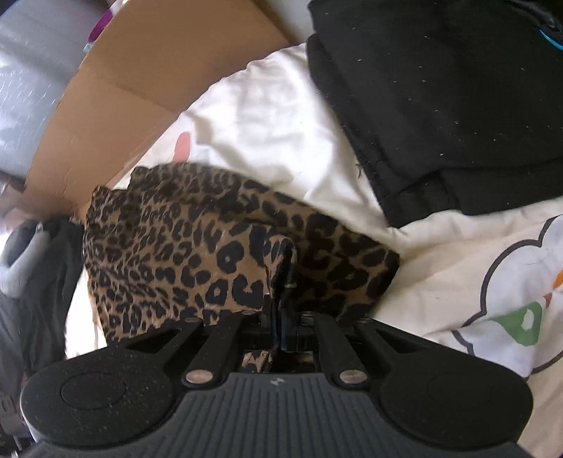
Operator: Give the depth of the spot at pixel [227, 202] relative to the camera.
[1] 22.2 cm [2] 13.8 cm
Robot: [1]
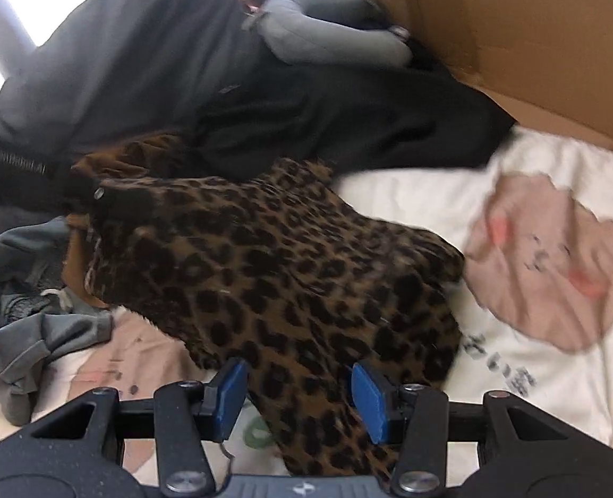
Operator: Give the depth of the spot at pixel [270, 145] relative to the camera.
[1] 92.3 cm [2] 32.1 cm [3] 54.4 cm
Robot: [3]
